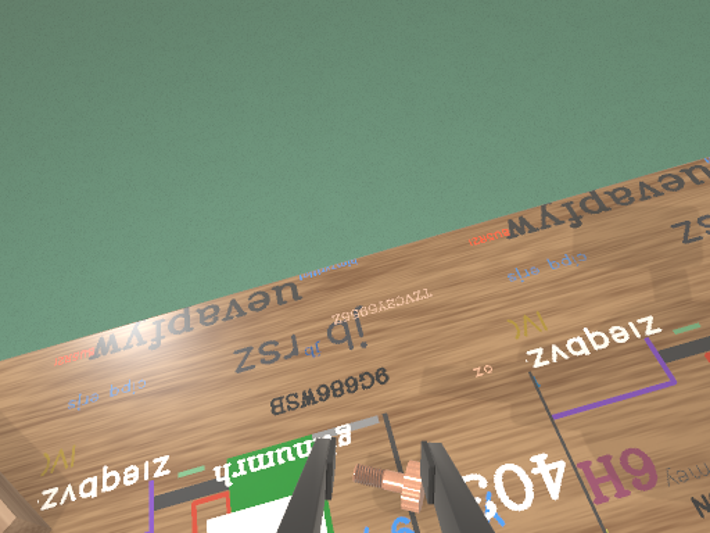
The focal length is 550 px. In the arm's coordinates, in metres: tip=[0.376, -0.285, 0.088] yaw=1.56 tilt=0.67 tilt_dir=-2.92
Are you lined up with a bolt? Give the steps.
Bolt: pixel (395, 483)
Spot straight below the gripper: (403, 513)
Offset right in the image ≈ -0.002 m
Offset up in the image ≈ 0.008 m
Image right, in the arm's axes = (cos(yaw), sin(yaw)) = (cos(1.56), sin(1.56)) = (0.011, 1.000)
Image up, in the arm's axes = (-sin(yaw), cos(yaw)) = (-1.000, 0.011)
Move = offset right × image right + offset up × image up = -0.002 × (0.011, 1.000) + 0.008 × (-1.000, 0.011) = (-0.008, -0.002) m
Target = tip + move = (0.376, -0.285) + (-0.008, -0.002) = (0.368, -0.287) m
Distance to move = √((-0.008)² + (-0.002)²) = 0.008 m
Lined up (within 0.02 m)? 0.008 < 0.02, so yes
